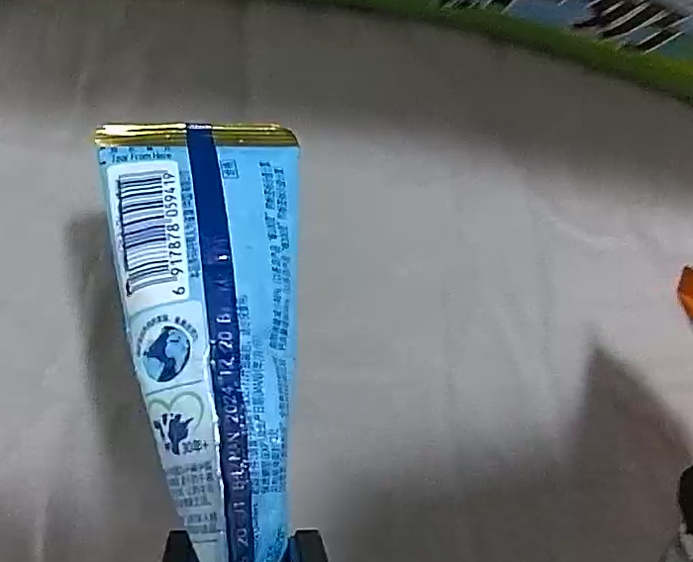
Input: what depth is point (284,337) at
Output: Depth: 0.102 m.
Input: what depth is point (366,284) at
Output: Depth: 0.146 m.
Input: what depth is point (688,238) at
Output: Depth: 0.176 m.
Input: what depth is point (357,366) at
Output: Depth: 0.141 m.
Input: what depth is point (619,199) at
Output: Depth: 0.171 m.
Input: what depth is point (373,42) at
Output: Depth: 0.161 m.
